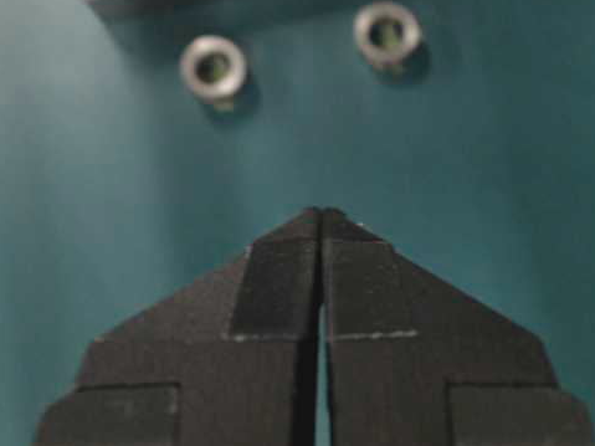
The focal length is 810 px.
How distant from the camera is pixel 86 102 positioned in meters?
0.337

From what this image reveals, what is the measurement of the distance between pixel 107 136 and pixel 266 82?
2.70 inches

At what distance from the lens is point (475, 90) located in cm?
31.9

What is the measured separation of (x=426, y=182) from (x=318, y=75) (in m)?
0.062

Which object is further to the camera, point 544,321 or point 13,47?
point 13,47

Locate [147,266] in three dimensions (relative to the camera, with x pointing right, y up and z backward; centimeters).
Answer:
(-6.0, -1.7, -32.3)

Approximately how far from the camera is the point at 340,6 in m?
0.332

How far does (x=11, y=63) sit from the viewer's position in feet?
1.126

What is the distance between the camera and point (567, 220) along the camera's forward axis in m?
0.308

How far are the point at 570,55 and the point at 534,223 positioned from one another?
70 millimetres

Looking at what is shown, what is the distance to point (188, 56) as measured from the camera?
0.324 meters

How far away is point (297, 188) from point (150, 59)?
0.272 ft

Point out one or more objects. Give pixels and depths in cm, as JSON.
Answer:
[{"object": "teal table", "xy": [583, 154], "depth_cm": 31.1}]

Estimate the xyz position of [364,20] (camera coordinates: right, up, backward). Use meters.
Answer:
(0.027, 0.080, -0.319)

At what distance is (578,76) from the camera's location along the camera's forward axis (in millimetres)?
316

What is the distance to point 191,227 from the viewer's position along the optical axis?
32.3cm
